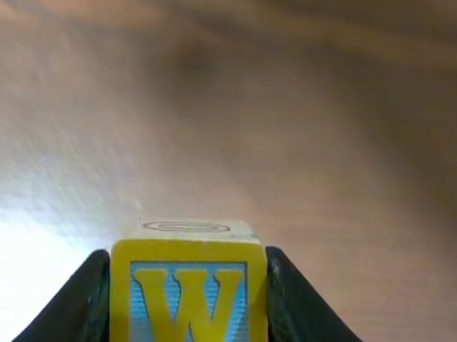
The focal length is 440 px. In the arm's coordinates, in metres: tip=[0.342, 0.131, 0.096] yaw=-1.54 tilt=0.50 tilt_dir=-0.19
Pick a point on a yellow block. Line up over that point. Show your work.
Yellow block: pixel (188, 323)
Going straight down, the gripper lands at: (178, 287)
Gap right in the image ≈ 0.000 m
Gap up in the image ≈ -0.002 m
Image right, in the arm's axes = (cos(yaw), sin(yaw)) = (cos(-1.54), sin(-1.54)) = (0.031, -1.000)
Image up, in the arm's axes = (-sin(yaw), cos(yaw)) = (1.000, 0.031)
Move = gap right × image right + gap up × image up = 0.000 × (0.031, -1.000) + (-0.002) × (1.000, 0.031) = (-0.002, 0.000) m
Goal = tip + move = (0.342, 0.131) + (-0.002, 0.000) = (0.340, 0.131) m
Distance to move = √((-0.002)² + 0.000²) = 0.002 m
Already lined up (within 0.02 m)? 0.002 < 0.02, so yes
